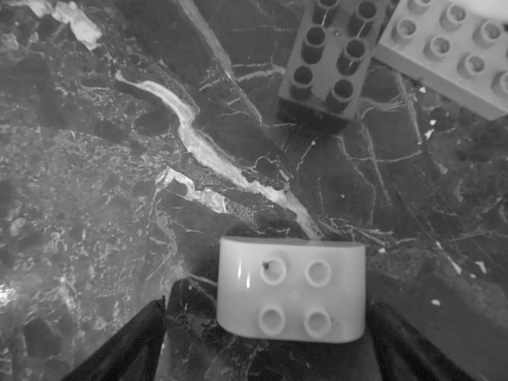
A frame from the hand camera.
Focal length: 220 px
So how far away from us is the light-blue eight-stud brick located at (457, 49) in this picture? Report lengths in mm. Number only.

100

